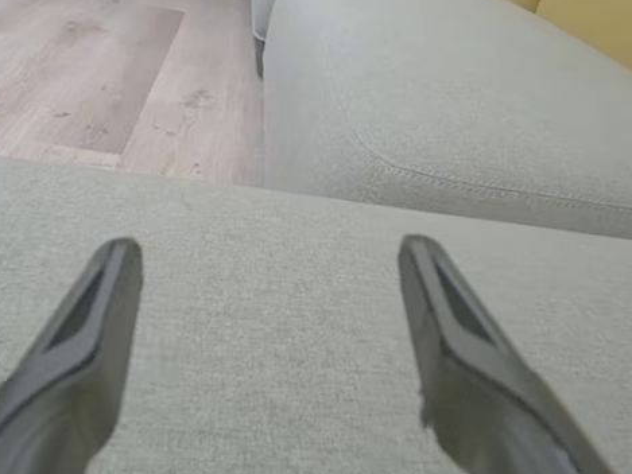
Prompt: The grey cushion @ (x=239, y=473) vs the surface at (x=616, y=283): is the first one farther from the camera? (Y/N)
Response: N

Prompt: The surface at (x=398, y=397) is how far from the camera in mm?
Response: approximately 247 mm

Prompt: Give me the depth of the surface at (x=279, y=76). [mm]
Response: approximately 1060 mm

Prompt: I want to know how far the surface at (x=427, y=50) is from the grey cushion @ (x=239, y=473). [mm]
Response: approximately 708 mm

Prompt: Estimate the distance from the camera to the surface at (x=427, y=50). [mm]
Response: approximately 822 mm

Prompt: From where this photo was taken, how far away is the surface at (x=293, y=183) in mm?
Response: approximately 763 mm

